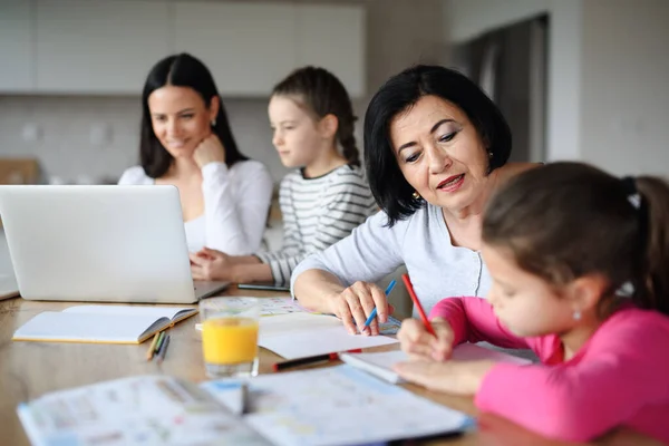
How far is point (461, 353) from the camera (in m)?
1.076
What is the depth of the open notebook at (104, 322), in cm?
134.3
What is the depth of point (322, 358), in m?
1.054
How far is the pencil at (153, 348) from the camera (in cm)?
117.0
